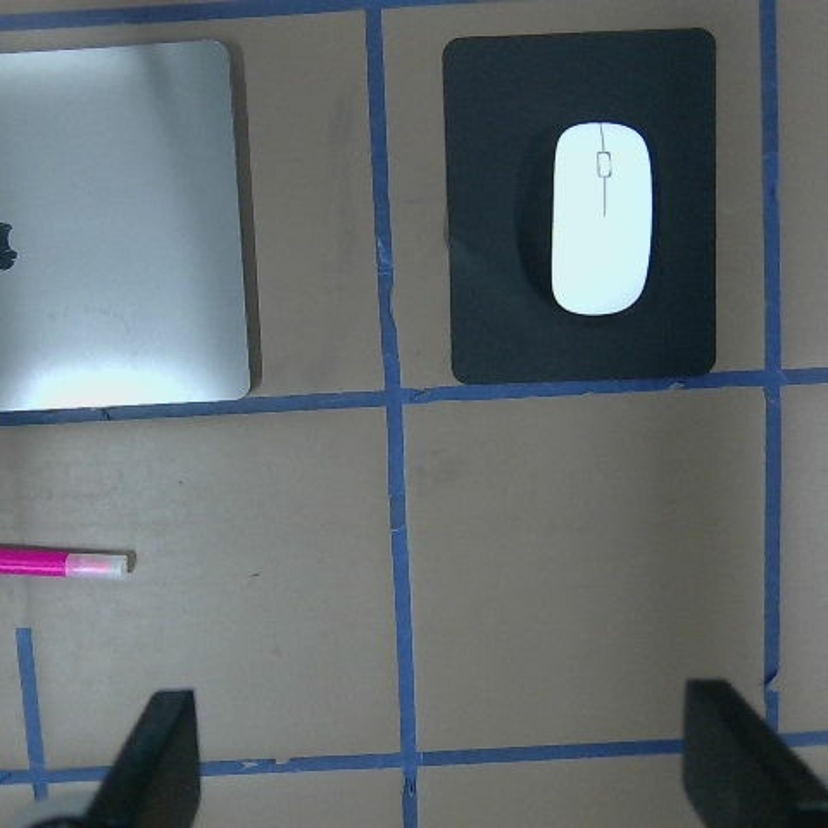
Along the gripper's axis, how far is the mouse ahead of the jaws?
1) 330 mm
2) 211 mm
1
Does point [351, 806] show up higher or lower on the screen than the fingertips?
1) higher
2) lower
2
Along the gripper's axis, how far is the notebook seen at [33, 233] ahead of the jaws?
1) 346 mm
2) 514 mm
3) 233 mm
1
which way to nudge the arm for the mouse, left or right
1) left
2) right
2
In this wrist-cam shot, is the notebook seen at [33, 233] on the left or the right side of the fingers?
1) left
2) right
1
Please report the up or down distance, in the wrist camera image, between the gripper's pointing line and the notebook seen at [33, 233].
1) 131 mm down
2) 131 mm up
2
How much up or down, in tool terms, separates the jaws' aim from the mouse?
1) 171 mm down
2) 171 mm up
2
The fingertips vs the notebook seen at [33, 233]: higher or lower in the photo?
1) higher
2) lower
2
